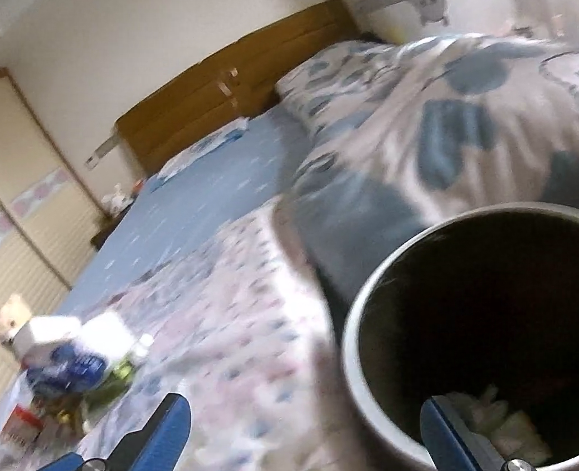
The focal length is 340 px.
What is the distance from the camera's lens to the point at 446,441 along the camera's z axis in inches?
3.03

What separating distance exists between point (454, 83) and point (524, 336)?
0.36 meters

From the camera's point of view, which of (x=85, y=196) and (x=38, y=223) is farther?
(x=85, y=196)

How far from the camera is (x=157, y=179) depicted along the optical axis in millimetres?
2066

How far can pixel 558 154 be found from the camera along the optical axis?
0.899 feet

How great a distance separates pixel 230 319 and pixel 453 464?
26.2cm

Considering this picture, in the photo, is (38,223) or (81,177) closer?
(38,223)

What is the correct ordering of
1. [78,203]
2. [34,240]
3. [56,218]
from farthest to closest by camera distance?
[78,203]
[56,218]
[34,240]

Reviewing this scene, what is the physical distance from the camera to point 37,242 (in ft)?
5.92

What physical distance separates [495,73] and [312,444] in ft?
1.61

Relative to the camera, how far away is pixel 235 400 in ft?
0.73

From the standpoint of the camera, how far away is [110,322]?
346 millimetres

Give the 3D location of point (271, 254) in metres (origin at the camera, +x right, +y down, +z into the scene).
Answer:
(-0.020, 0.021, 0.382)

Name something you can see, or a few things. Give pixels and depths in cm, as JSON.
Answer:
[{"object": "bed", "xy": [240, 369], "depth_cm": 24.6}, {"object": "white bin", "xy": [362, 369], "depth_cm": 18.5}]

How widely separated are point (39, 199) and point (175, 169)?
1.08 m

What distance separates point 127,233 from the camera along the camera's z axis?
4.652ft

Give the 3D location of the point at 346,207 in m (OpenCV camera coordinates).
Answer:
(0.062, -0.032, 0.375)

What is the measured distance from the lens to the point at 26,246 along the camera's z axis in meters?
1.72
